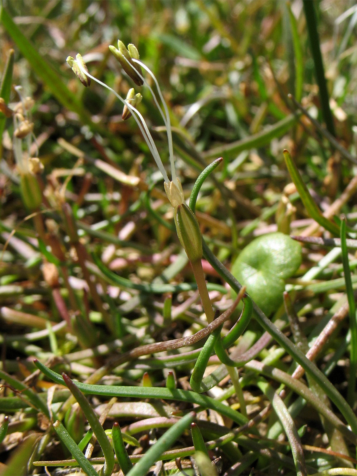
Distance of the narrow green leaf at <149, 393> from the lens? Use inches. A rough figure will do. approx. 2 in
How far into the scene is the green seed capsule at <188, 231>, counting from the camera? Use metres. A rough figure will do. approx. 0.04 m
